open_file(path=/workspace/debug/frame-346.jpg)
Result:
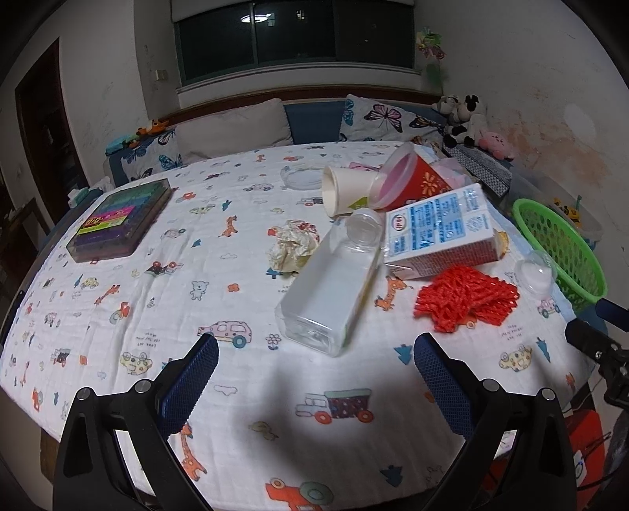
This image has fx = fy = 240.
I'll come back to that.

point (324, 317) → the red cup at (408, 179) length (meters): 0.155
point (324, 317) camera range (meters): 0.178
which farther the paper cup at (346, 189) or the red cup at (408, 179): paper cup
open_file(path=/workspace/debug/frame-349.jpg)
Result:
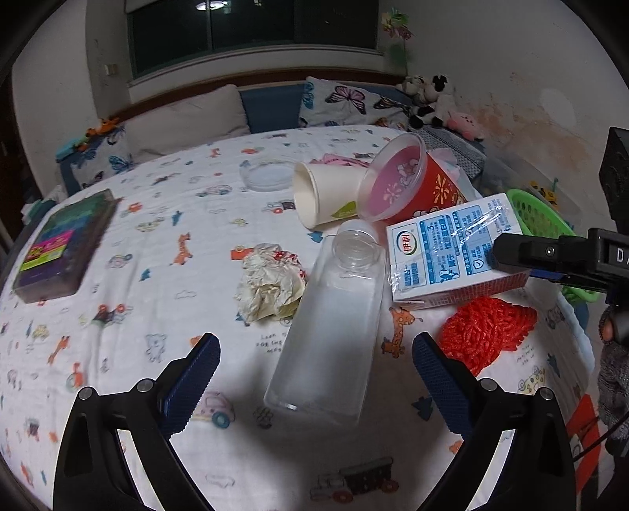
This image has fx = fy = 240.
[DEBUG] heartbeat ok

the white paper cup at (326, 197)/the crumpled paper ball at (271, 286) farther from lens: white paper cup
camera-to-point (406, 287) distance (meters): 0.164
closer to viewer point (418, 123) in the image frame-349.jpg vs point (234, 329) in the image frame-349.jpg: point (234, 329) in the image frame-349.jpg
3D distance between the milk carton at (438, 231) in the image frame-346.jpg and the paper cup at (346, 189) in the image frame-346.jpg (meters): 0.136
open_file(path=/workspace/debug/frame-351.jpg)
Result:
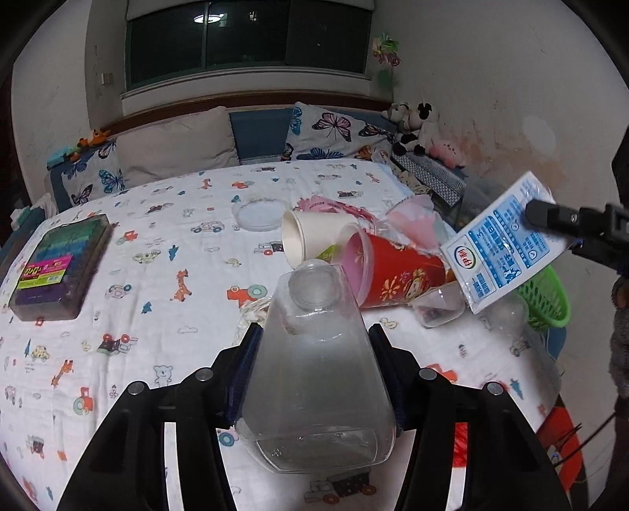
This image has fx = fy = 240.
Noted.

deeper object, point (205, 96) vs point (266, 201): point (205, 96)
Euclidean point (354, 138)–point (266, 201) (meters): 0.959
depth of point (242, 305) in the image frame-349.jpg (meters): 0.155
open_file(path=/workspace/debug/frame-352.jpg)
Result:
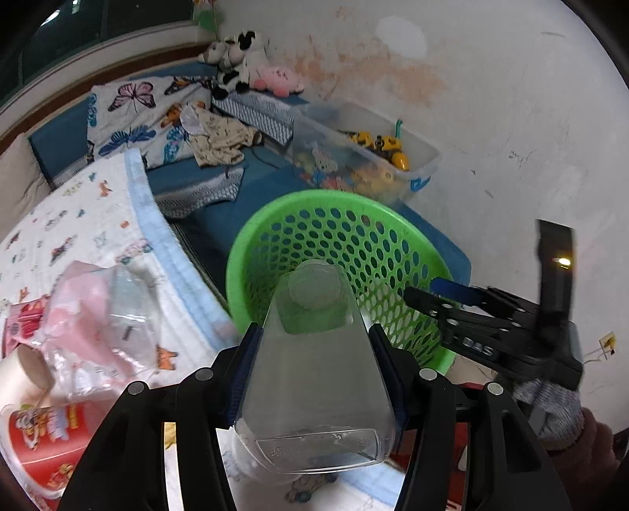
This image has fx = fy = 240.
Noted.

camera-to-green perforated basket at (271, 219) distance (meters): 0.268
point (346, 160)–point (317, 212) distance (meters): 0.384
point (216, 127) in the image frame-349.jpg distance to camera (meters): 0.898
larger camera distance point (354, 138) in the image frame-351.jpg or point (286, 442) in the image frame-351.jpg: point (354, 138) in the image frame-351.jpg
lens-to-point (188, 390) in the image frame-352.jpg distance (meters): 0.066
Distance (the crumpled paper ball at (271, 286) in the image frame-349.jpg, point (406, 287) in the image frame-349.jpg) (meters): 0.095
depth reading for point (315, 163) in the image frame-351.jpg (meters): 0.567
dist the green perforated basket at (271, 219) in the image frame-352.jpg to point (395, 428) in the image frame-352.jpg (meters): 0.242
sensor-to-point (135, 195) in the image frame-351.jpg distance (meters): 0.428
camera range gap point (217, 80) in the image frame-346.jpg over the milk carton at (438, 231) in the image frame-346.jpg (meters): 1.220
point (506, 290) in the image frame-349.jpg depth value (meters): 0.139
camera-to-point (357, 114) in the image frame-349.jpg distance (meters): 1.014
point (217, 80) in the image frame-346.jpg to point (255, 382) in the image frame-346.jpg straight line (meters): 2.152
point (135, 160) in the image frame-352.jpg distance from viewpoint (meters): 0.303
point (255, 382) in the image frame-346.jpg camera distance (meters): 0.174
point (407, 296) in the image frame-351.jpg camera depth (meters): 0.228
